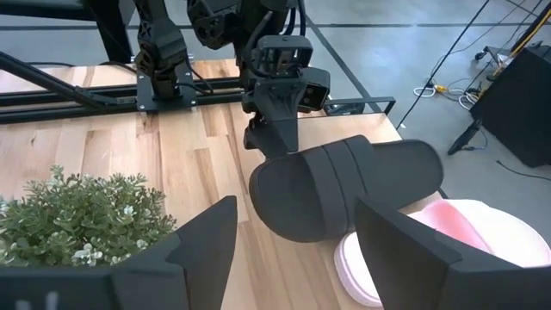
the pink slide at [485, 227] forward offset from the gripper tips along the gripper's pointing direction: 15 cm.
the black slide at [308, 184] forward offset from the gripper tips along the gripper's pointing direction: 18 cm.
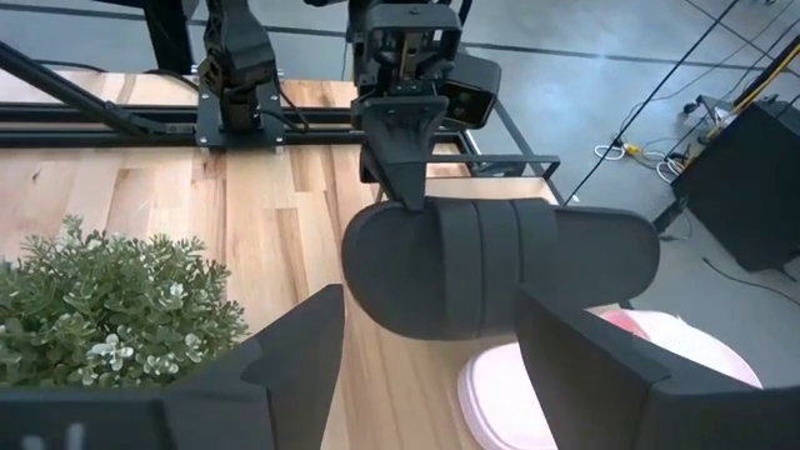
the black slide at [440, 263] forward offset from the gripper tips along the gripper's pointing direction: 15 cm.
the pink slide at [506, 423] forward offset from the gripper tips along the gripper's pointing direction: 12 cm.
